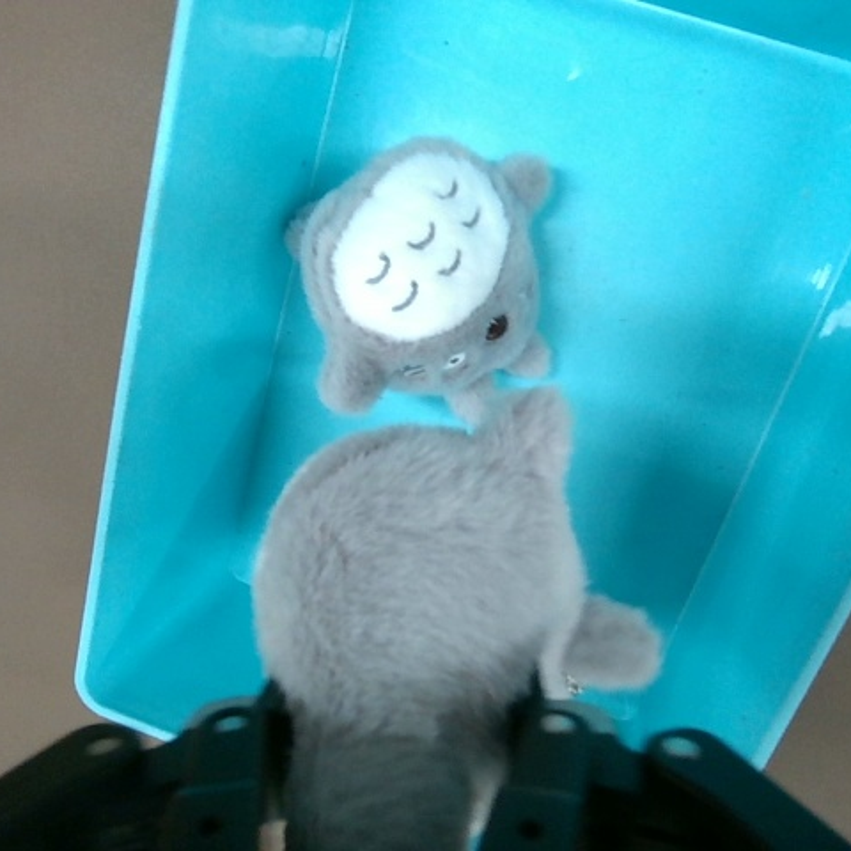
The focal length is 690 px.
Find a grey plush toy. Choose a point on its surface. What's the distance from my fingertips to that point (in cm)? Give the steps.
Where the fingertips would meet: pixel (410, 692), depth ~ 16.4 cm
Grey plush toy: pixel (415, 256), depth ~ 22.9 cm
Ahead = object depth - fingertip depth = 22.9 - 16.4 = 6.5 cm
Right of the fingertips ~ -0.2 cm
Down from the fingertips ~ -12.1 cm
Distance = sqrt(ahead**2 + right**2 + down**2) = sqrt(6.5**2 + (-0.2)**2 + (-12.1)**2) = 13.7 cm
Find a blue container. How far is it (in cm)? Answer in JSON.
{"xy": [777, 240], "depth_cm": 27.2}
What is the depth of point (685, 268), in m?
0.28
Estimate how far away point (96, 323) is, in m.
0.33
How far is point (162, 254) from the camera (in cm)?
21.7
